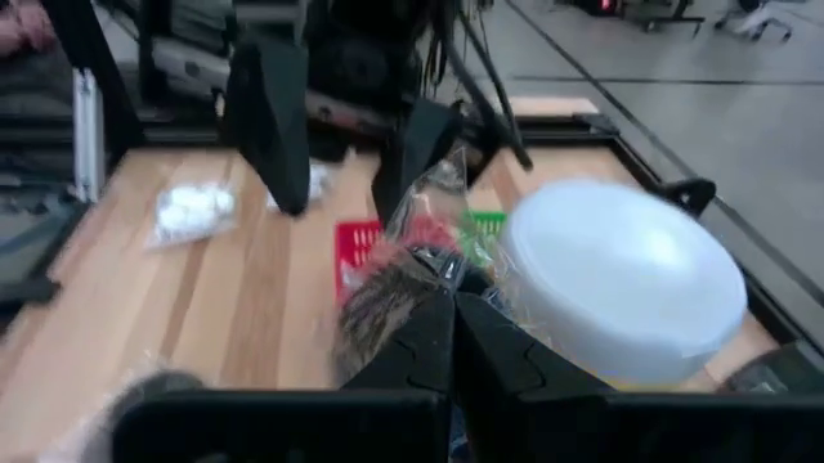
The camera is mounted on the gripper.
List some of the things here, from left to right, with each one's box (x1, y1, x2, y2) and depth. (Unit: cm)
- bag of white balls: [147, 183, 236, 248]; 46.2 cm
- red plastic basket: [335, 216, 457, 293]; 41.7 cm
- green plastic basket: [458, 211, 506, 266]; 44.7 cm
- white plastic bowl: [501, 180, 747, 386]; 17.2 cm

